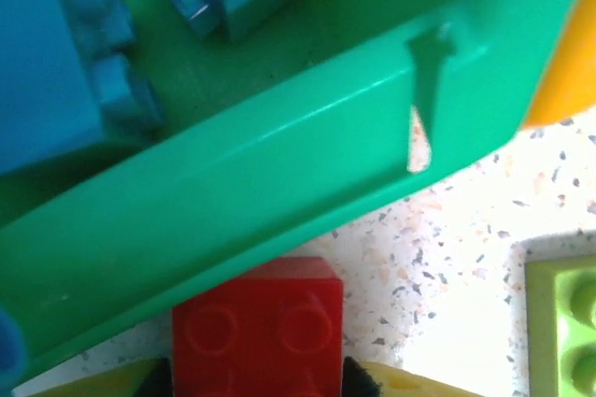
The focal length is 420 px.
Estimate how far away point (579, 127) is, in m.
0.09
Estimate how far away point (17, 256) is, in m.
0.05
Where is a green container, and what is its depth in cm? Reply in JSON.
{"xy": [286, 137], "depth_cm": 4.8}
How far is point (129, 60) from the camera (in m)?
0.09
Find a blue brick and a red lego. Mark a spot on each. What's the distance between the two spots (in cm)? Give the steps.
Blue brick: pixel (18, 73), depth: about 5.8 cm
Red lego: pixel (259, 339), depth: about 8.0 cm
Difference in the image plane: about 5.5 cm
Depth difference = 8.0 - 5.8 = 2.2 cm
Straight-line distance = sqrt(difference in the image plane^2 + depth difference^2) = sqrt(5.5^2 + 2.2^2) = 5.9 cm
